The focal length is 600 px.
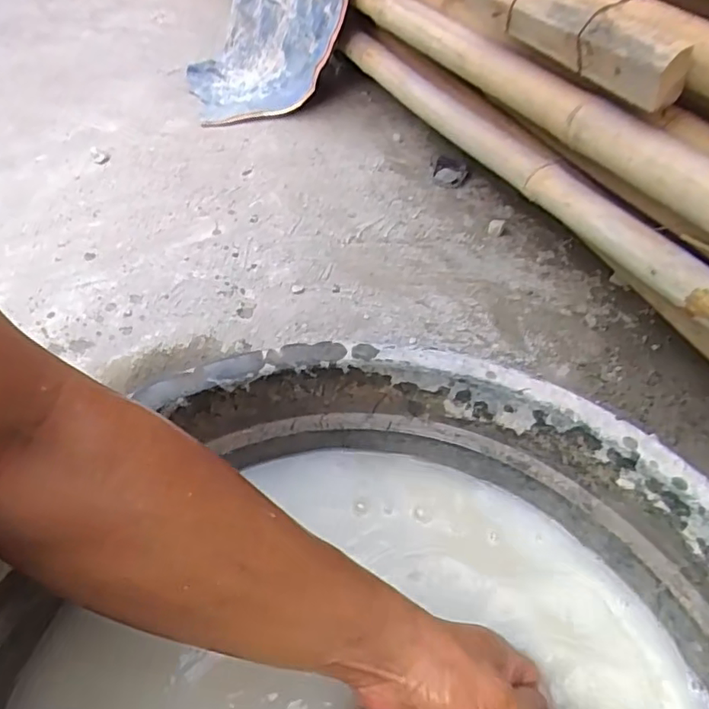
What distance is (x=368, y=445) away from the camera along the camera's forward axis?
0.491 m

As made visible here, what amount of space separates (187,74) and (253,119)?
0.281m

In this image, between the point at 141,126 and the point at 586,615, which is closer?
the point at 586,615

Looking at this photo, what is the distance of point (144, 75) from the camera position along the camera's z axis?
1329 millimetres

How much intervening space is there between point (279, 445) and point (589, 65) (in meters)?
0.476

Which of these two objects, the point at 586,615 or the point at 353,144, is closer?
the point at 586,615

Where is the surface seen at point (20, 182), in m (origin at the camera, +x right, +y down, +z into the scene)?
(-0.603, -0.310, 1.050)

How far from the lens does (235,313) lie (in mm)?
800

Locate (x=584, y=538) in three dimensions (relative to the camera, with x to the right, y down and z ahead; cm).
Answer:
(17.1, 13.6, 45.4)

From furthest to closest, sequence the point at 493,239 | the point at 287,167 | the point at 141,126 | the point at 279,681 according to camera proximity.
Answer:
the point at 141,126 → the point at 287,167 → the point at 493,239 → the point at 279,681

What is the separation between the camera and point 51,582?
0.281 meters

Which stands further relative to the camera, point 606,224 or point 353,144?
point 353,144

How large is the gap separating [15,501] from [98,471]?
0.034 metres

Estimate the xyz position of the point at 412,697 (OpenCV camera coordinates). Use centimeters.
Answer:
(3.3, 19.5, 34.9)

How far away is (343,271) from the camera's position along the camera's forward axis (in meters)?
0.861

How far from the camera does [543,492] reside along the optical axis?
0.462m

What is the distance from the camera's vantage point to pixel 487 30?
0.727 meters

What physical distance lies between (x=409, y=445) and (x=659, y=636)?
0.697 feet

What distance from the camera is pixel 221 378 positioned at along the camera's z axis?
1.425 feet

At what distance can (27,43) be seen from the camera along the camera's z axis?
1508mm

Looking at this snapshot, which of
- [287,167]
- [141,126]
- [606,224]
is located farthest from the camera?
[141,126]

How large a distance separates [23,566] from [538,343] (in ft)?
2.099

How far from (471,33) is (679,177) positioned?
360 mm
